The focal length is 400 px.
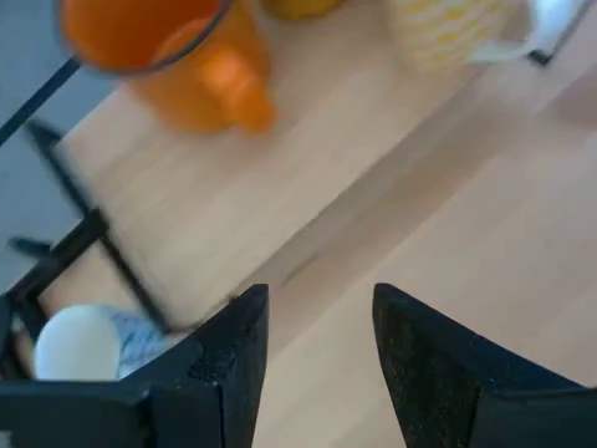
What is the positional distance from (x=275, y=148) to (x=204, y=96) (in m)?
0.06

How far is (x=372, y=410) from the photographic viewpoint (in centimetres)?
37.5

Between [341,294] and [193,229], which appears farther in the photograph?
[341,294]

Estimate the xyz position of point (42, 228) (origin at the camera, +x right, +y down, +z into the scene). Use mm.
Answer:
(-960, 16, 1462)

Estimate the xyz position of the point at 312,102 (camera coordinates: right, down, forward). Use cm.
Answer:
(1.0, -8.6, 28.8)

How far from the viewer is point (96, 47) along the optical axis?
235 mm

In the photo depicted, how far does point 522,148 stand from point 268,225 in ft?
0.92

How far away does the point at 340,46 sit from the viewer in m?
0.29

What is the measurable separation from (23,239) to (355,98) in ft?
1.32

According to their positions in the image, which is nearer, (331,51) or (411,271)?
(331,51)

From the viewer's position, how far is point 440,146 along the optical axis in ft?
1.36

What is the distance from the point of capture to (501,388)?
57 millimetres

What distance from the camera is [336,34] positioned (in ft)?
0.97

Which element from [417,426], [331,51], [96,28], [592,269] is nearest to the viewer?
[417,426]

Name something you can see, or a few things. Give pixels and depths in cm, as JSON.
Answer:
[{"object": "lone mug", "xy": [85, 345], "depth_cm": 32.6}]

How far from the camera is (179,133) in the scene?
0.990ft

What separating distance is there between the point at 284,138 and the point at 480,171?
0.22 m

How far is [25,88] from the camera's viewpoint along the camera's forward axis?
63.06 inches
